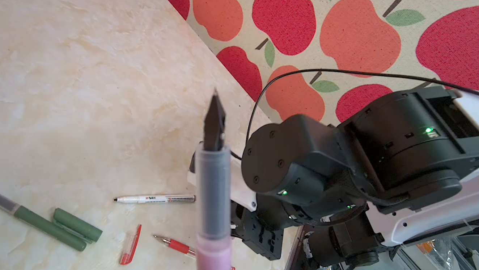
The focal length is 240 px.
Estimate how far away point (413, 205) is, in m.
0.197
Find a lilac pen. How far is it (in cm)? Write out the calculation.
Pixel: (213, 168)
Edges: (198, 230), (230, 230)
Apparent span = 230 - 198 = 32 px
Actual span ≈ 1.0 cm
Depth = focal length * actual span / apparent span = 240 * 1.0 / 32 = 7.5 cm
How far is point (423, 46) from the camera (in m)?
0.527
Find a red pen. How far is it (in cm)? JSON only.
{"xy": [167, 241], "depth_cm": 33.9}
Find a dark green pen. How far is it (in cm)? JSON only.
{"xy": [15, 209], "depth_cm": 26.0}
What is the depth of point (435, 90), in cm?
21.0
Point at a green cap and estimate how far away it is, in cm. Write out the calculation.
Pixel: (66, 220)
Edges: (54, 214), (98, 238)
Apparent span = sqrt((98 - 54)^2 + (238 - 214)^2) = 50 px
Actual span ≈ 5.5 cm
Depth = focal length * actual span / apparent span = 240 * 5.5 / 50 = 26.4 cm
